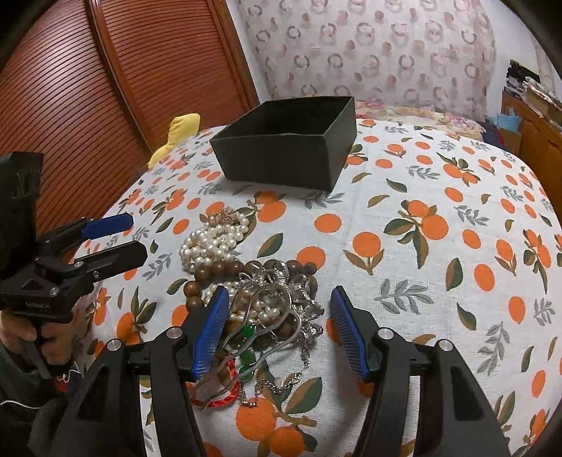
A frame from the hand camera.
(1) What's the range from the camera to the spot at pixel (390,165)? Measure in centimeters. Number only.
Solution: 19.8
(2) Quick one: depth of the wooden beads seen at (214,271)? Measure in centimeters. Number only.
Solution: 15.1
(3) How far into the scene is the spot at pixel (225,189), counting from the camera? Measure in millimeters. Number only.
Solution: 239
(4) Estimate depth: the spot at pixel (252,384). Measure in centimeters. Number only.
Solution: 10.3
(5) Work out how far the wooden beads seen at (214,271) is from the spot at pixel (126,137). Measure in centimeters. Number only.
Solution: 87.8
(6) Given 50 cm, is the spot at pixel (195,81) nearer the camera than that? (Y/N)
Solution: N
